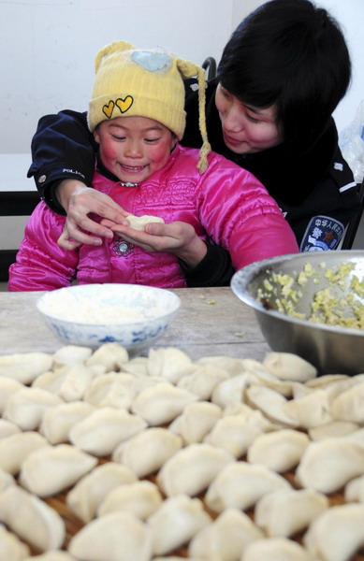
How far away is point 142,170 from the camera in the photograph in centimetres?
151

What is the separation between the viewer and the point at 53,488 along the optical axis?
578 millimetres

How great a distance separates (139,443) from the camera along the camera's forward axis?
62 cm

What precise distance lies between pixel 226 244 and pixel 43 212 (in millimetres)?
499

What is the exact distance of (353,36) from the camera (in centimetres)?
267

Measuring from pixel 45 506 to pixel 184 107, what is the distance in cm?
137

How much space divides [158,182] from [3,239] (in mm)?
2741

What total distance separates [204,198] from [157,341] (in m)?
0.66

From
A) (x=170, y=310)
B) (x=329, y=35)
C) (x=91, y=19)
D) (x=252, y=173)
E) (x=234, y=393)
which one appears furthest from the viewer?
(x=91, y=19)

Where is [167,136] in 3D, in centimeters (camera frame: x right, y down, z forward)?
(-3, -35, 151)

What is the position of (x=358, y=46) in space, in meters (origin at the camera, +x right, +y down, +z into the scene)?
(0.75, -1.00, 2.63)

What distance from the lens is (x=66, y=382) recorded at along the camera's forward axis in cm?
72

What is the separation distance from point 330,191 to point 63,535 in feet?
4.59

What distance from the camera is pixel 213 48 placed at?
428 cm

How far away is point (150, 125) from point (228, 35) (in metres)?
3.11

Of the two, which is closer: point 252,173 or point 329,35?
point 329,35

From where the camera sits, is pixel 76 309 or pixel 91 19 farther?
pixel 91 19

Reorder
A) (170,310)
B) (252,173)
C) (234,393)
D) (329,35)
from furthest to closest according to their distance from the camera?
1. (252,173)
2. (329,35)
3. (170,310)
4. (234,393)

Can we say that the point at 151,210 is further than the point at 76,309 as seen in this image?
Yes

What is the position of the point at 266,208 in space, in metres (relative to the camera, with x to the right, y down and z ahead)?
(0.20, -0.17, 1.49)

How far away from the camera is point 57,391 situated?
0.73 m

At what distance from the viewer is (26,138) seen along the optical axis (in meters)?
4.22

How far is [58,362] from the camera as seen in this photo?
31.6 inches
